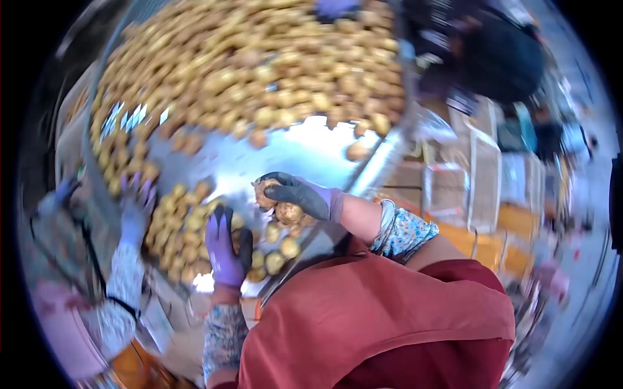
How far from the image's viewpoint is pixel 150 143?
1.107 feet

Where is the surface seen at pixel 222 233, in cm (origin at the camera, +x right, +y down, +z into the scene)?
(-17.6, 5.4, 32.4)

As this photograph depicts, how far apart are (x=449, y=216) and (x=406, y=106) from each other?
749 millimetres

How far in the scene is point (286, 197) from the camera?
0.995ft

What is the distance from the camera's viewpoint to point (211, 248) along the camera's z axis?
12.87 inches

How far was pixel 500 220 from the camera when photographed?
4.346ft

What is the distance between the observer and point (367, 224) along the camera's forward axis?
0.315 m

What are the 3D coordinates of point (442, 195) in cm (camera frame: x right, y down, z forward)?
(66.4, -4.0, 94.8)

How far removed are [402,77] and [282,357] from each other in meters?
0.608

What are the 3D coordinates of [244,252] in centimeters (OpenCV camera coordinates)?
(-14.3, 9.1, 34.4)

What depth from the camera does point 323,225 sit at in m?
0.436

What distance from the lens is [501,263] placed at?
0.733m

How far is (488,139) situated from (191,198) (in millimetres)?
1332

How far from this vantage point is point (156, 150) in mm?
339

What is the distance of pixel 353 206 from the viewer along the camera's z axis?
319mm
